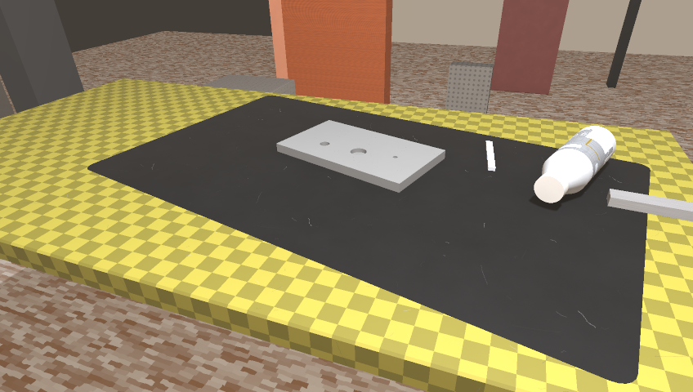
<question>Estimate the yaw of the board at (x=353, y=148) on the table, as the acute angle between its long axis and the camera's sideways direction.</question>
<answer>38 degrees</answer>
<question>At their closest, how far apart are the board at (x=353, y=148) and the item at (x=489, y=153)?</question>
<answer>54 millimeters</answer>
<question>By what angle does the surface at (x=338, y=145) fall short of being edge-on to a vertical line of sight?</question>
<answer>90 degrees</answer>
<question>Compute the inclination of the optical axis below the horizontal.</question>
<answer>30 degrees</answer>
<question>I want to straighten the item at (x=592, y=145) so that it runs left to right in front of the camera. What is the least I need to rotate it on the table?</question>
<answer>48 degrees</answer>
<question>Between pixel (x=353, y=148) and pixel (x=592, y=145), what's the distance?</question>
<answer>285 millimeters</answer>
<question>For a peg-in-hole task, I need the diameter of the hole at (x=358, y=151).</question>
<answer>22 millimeters</answer>
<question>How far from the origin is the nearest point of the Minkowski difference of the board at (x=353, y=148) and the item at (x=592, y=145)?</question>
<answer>124 millimeters</answer>
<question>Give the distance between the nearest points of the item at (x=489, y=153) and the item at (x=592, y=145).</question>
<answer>58 millimeters</answer>
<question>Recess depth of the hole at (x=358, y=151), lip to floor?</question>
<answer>6 millimeters</answer>
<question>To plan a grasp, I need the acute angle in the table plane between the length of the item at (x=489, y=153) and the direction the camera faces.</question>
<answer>15 degrees</answer>
